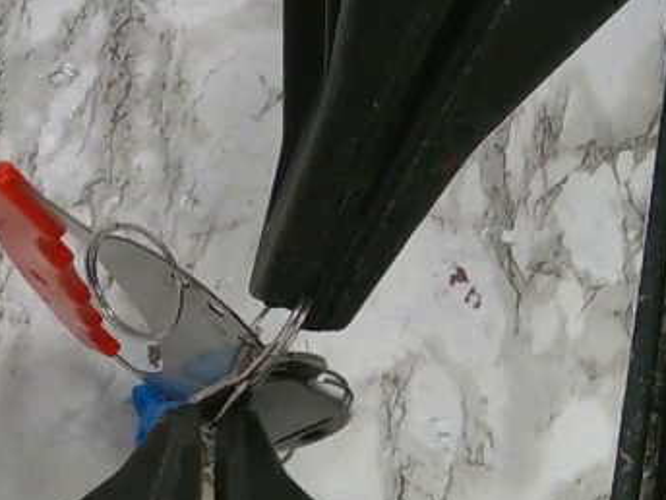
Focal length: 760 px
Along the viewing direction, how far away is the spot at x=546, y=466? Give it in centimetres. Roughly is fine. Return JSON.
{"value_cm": 33}
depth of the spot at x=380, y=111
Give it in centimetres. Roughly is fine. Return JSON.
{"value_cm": 11}
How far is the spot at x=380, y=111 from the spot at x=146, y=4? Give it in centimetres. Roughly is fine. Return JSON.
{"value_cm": 24}
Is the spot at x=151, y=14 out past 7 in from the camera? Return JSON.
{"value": true}
